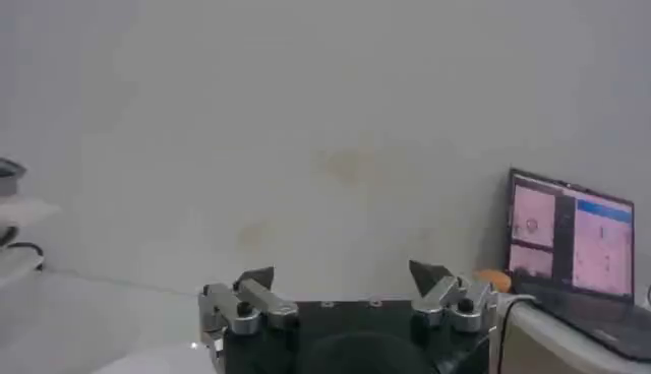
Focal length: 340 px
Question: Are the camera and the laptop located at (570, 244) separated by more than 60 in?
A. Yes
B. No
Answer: B

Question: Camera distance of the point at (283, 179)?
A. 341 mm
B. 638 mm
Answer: B

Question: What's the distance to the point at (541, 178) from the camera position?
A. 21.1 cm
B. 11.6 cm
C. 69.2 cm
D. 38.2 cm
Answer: C

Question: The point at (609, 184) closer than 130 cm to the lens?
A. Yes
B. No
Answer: A

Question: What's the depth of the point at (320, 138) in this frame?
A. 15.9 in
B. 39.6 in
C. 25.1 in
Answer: C

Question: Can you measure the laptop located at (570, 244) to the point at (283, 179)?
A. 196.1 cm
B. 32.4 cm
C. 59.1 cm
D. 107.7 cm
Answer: C

